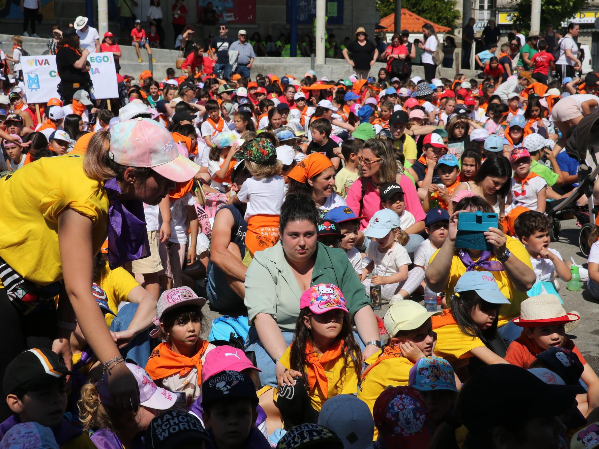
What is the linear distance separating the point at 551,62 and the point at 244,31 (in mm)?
9497

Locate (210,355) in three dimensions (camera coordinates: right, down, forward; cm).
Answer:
(-51, 74, 384)

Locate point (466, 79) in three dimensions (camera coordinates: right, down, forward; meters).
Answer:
(5.96, -5.17, 24.29)

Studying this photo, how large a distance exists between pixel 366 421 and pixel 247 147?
10.7 ft

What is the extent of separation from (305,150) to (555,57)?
14973 mm

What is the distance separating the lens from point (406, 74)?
21.3 metres

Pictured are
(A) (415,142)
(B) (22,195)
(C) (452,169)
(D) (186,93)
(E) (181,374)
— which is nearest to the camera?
(B) (22,195)

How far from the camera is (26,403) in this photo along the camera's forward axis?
106 inches

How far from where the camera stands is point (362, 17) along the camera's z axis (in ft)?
99.5

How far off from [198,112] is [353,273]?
8475 mm

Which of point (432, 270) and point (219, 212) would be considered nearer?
point (432, 270)

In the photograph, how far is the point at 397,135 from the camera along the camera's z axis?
10049mm

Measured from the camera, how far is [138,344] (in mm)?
4296

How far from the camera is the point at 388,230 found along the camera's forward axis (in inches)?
251

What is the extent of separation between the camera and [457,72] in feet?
84.3

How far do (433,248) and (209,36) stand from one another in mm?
24162

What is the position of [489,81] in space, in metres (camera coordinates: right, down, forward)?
(5.08, -3.82, 18.17)

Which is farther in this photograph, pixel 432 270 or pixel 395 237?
pixel 395 237

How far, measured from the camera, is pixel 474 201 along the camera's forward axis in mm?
4724

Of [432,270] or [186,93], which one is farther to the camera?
[186,93]

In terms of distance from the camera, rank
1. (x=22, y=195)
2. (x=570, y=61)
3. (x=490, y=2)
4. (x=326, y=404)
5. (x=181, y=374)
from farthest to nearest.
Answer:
(x=490, y=2), (x=570, y=61), (x=181, y=374), (x=326, y=404), (x=22, y=195)

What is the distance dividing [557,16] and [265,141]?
3283 centimetres

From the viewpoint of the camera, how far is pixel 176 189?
634 cm
